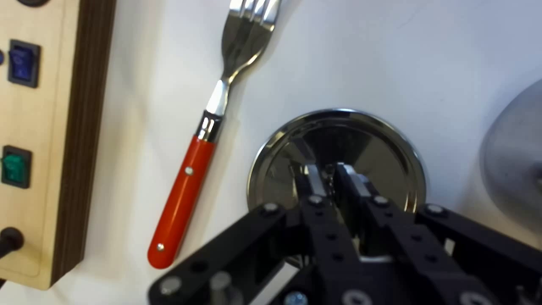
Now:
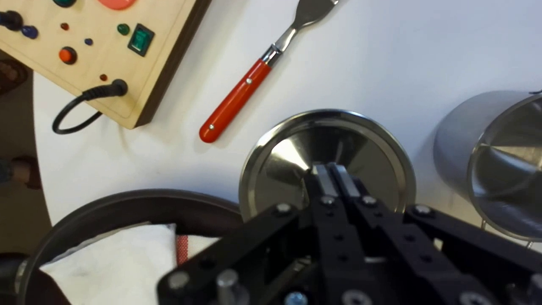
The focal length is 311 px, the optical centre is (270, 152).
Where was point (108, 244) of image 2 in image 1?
out of view
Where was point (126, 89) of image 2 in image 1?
[21, 238]
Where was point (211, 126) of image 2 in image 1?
[160, 246]
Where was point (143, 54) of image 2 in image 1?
[26, 185]
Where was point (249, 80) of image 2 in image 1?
[190, 170]
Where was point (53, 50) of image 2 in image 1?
out of view
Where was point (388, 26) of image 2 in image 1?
[362, 32]
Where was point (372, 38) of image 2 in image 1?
[344, 56]
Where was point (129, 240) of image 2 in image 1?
out of view
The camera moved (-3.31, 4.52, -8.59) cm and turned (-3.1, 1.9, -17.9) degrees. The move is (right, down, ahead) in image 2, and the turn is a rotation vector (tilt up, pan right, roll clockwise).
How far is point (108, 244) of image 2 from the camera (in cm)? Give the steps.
Match in image 1: out of view, so can't triangulate
Depth ≈ 28.8 cm
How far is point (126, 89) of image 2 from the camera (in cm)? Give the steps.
Match in image 1: (21, 238)
Lens distortion: small
Without the rotation = (21, 238) rotated by (3.1, -1.9, 17.9) degrees = (-7, 139)
Disparity in x = -7 − 126 = -133 px
Pixels from centre = -7 − 270 = -277 px
Depth = (focal length × move right − pixels from centre × move ahead) ÷ disparity = (311 × (-3.31) − (-277) × (-8.59)) ÷ (-133) = (-1029.41 − 2379.43) ÷ (-133) = -3408.84 ÷ (-133) = 25.6 cm
